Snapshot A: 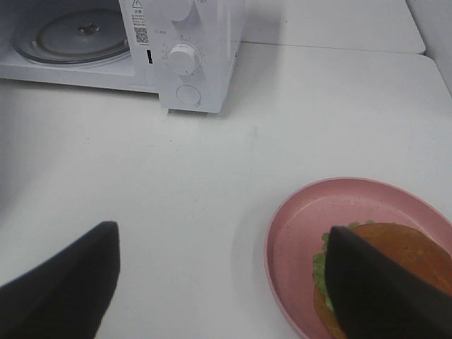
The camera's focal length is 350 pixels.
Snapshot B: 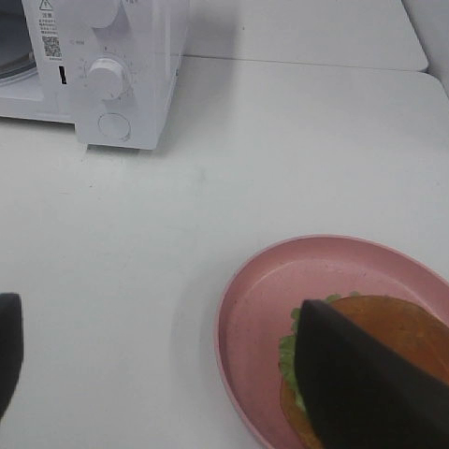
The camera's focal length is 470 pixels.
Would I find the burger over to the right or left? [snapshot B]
right
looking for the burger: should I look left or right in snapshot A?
right
